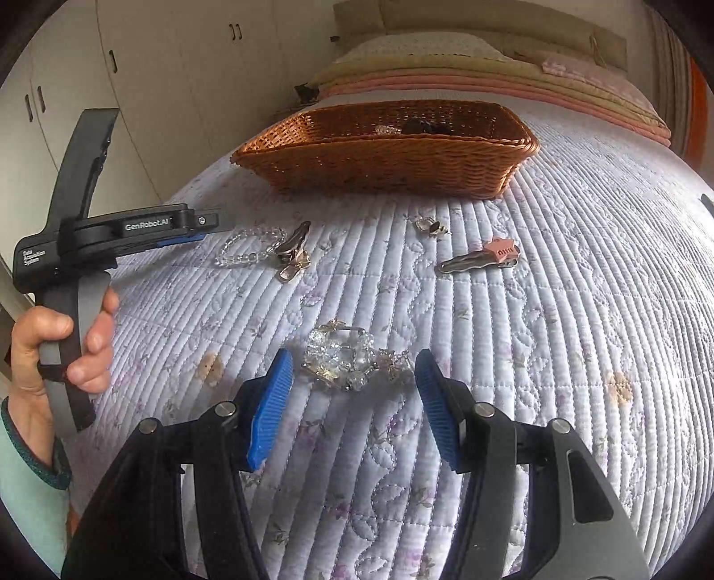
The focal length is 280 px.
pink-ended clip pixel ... (482,258)
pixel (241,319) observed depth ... 165 millimeters
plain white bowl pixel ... Not in the image
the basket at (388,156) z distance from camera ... 195 millimeters
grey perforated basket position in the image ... Not in this picture
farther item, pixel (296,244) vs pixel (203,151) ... Pixel (203,151)
